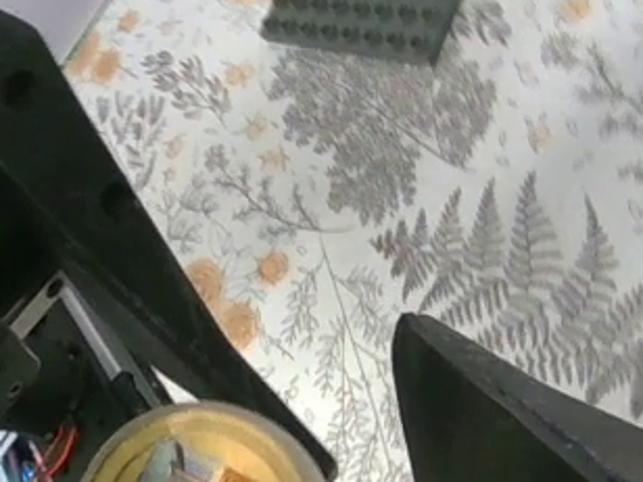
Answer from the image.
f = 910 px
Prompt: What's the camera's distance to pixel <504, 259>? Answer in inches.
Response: Pixel <504, 259> sits 17.2in from the camera.

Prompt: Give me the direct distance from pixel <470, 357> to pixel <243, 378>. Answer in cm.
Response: The direct distance between pixel <470, 357> and pixel <243, 378> works out to 8.1cm.

